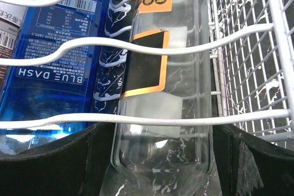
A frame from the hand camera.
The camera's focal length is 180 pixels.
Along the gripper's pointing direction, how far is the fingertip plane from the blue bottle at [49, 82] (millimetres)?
10 mm
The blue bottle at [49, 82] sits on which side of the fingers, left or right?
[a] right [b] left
b
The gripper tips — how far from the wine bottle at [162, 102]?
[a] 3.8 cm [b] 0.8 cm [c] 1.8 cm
a
